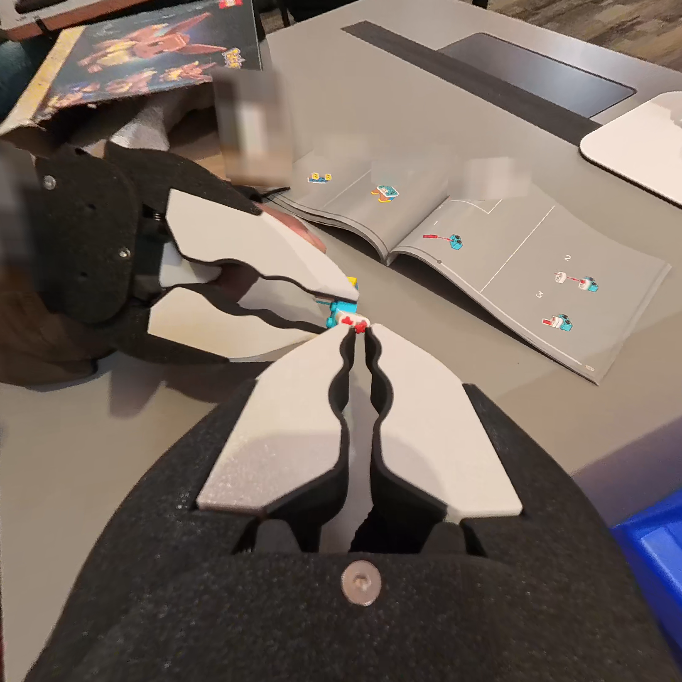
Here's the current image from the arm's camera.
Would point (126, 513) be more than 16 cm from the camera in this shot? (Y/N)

N

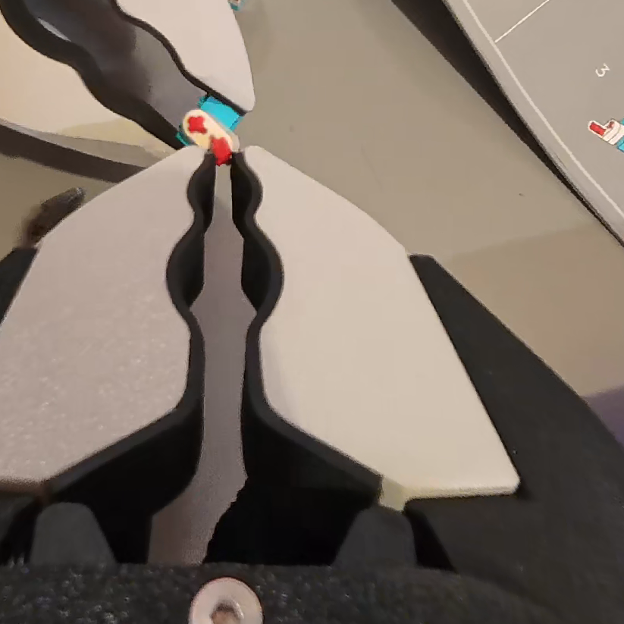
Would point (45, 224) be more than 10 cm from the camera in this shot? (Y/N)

Y

